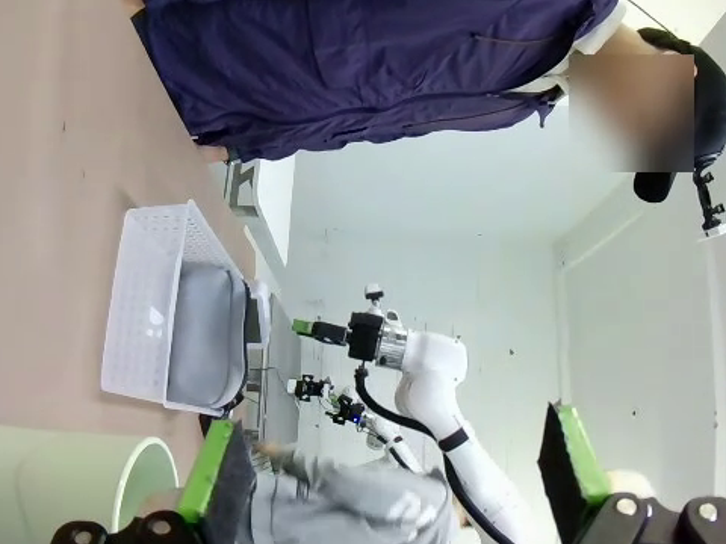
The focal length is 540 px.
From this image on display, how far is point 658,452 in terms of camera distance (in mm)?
2440

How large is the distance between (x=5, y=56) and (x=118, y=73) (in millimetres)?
210

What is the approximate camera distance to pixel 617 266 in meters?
3.155

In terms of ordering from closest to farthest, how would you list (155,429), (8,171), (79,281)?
(8,171) → (79,281) → (155,429)

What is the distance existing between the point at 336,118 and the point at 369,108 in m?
0.055

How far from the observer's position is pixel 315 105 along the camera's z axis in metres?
0.783

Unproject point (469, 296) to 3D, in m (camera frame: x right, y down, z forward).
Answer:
(0.767, 0.179, 3.871)

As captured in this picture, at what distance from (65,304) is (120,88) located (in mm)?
242

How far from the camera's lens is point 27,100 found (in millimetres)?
355

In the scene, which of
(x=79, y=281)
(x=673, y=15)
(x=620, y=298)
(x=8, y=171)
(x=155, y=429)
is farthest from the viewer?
(x=620, y=298)

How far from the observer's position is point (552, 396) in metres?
3.597

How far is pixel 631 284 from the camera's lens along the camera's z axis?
2.979 metres

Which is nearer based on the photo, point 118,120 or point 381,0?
point 118,120

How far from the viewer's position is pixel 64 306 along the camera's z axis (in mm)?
429

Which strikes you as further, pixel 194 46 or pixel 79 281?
pixel 194 46

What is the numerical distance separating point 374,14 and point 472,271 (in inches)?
132.63

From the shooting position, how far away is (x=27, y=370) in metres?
0.368

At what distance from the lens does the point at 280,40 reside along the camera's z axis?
707mm

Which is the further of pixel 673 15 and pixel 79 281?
pixel 673 15

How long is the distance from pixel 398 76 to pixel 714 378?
2.205m

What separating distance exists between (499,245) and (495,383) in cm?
103.8

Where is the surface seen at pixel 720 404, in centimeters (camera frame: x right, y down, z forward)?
(160.4, 58.9, 203.9)

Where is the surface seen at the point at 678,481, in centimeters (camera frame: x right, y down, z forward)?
(153.6, 101.6, 222.1)
